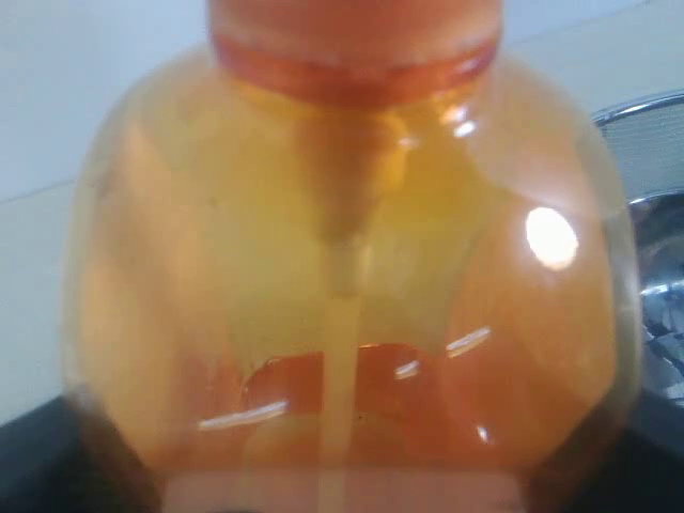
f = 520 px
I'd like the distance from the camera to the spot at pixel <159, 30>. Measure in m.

Around 0.39 meters

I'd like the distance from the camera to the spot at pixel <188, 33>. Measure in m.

Around 0.40 meters

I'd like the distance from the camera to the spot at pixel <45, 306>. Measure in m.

Around 0.36 meters

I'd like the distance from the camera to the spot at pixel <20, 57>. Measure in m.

Around 0.39 meters

